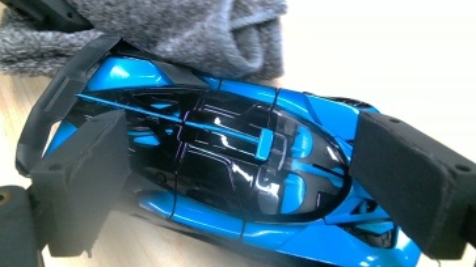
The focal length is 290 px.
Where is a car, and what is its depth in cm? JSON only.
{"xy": [239, 179], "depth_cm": 9.4}
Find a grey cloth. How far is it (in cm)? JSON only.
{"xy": [190, 7], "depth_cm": 11.7}
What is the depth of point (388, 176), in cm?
7.3
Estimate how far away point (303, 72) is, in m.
0.152
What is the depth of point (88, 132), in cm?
7.3
